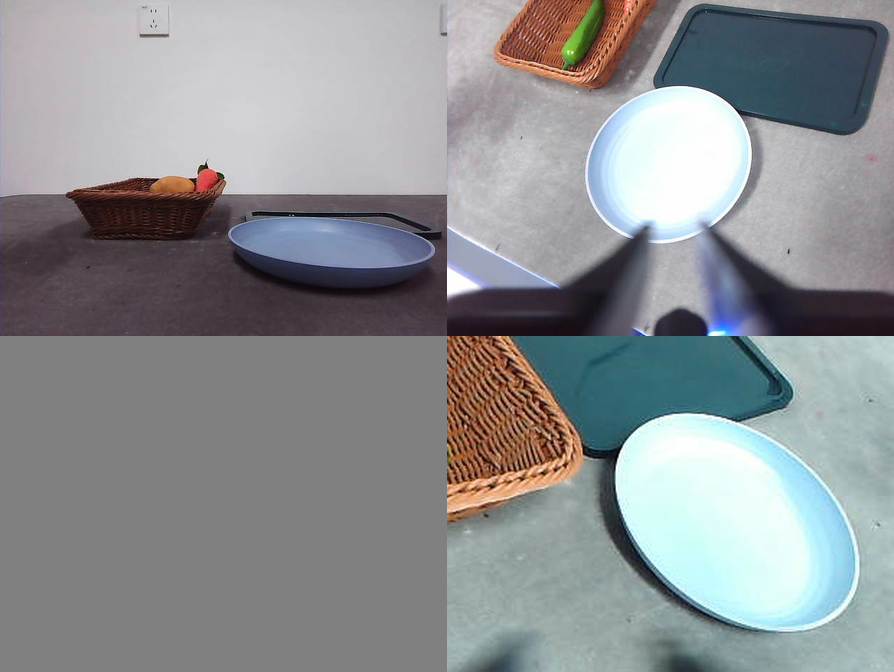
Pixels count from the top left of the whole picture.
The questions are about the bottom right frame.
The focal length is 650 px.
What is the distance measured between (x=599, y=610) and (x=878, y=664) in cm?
21.5

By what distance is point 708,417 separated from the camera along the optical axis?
55.2 centimetres

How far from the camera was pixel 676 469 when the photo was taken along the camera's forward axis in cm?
53.3

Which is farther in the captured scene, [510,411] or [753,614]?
[753,614]

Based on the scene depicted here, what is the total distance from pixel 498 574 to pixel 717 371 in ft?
1.090

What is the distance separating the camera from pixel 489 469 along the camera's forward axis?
436 millimetres

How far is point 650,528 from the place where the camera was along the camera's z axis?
1.570 ft

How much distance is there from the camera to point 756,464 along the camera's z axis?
1.885 feet

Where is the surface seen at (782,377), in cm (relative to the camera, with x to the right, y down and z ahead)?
(11.0, -12.6, 67.5)

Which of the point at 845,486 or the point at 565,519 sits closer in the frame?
the point at 565,519

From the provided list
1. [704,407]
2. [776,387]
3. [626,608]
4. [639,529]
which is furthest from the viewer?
[776,387]

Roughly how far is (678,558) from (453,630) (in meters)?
0.173

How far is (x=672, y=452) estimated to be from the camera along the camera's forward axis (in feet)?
1.761

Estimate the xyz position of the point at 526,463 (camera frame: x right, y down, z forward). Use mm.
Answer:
(-94, -27, 423)

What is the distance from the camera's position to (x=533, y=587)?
1.334ft

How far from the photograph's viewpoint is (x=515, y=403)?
1.420ft

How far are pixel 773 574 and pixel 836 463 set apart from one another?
0.175 meters
